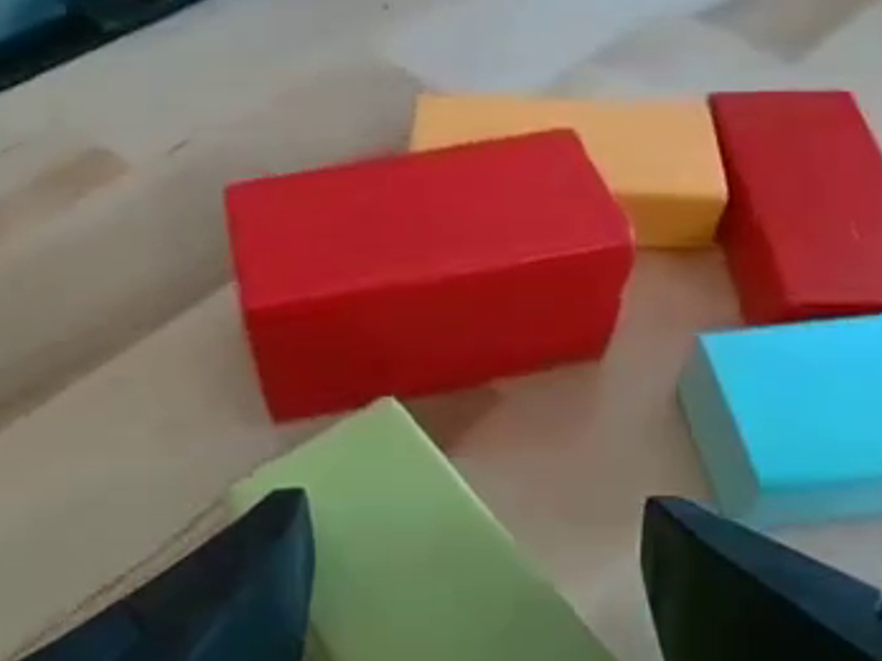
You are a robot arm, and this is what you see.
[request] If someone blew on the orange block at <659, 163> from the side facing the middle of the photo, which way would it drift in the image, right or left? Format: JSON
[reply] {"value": "right"}
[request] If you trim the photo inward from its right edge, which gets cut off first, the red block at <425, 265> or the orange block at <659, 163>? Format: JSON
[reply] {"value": "the orange block"}
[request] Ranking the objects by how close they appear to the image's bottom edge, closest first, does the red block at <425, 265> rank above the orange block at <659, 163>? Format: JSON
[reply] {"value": "yes"}
